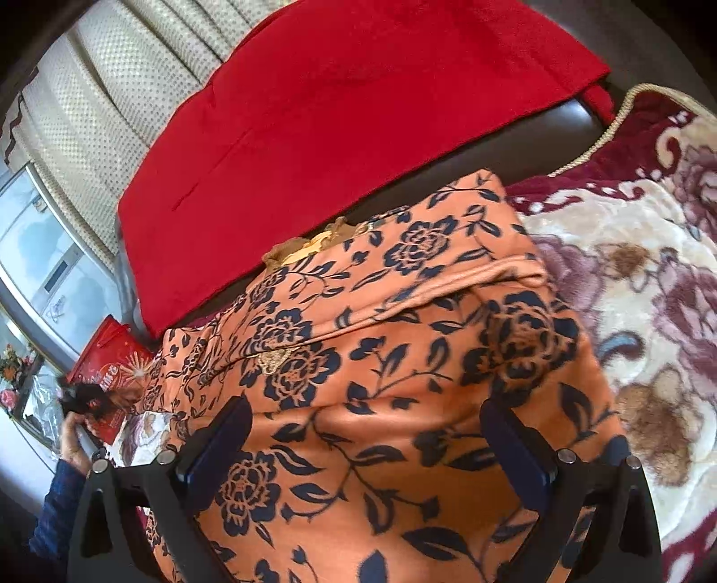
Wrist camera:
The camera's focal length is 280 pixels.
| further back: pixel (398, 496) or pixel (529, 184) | pixel (529, 184) |
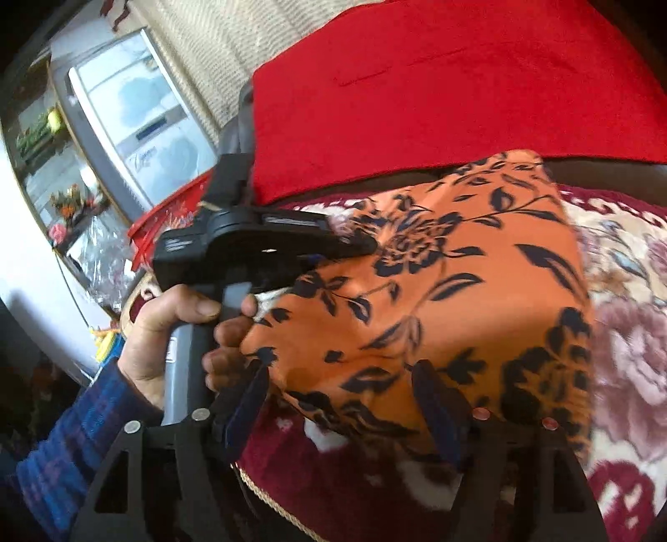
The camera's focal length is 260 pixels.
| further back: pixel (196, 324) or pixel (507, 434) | pixel (196, 324) |
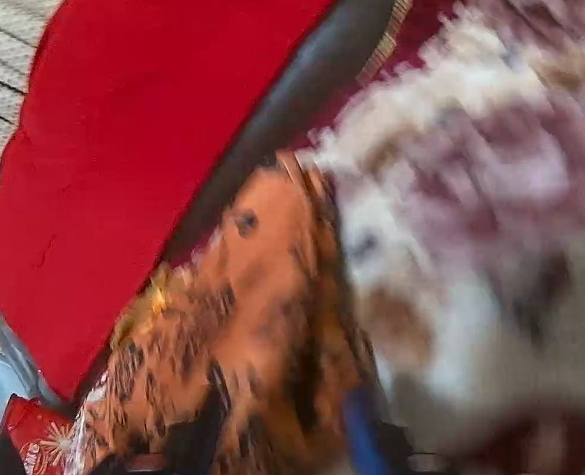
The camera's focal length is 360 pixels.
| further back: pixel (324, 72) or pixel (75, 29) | pixel (75, 29) |
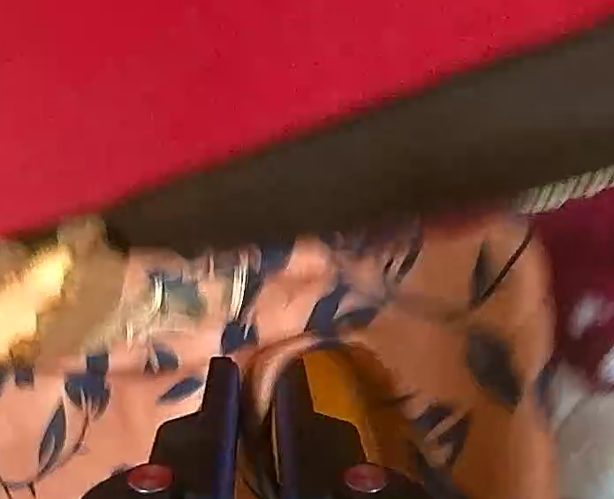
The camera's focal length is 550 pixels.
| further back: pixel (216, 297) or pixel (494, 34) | pixel (216, 297) |
